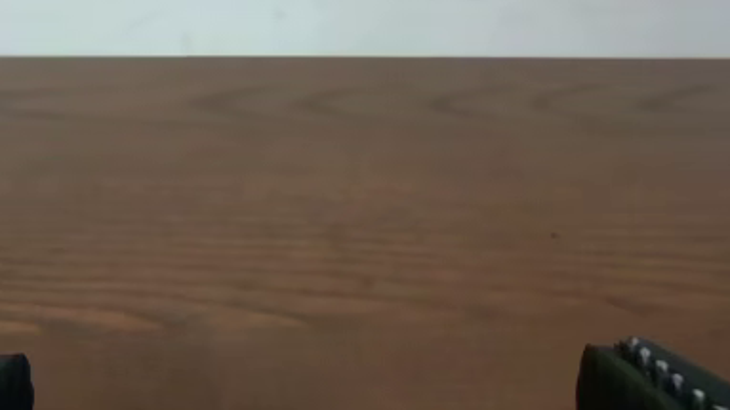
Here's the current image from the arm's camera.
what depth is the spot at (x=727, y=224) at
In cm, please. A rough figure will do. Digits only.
43
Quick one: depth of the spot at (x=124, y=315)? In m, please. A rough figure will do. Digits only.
0.32
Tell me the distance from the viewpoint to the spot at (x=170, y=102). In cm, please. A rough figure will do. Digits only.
52
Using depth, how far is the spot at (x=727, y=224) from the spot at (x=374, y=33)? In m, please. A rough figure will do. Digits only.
0.34
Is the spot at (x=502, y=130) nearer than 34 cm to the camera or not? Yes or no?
No
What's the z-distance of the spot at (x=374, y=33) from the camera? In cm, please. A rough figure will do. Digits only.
60
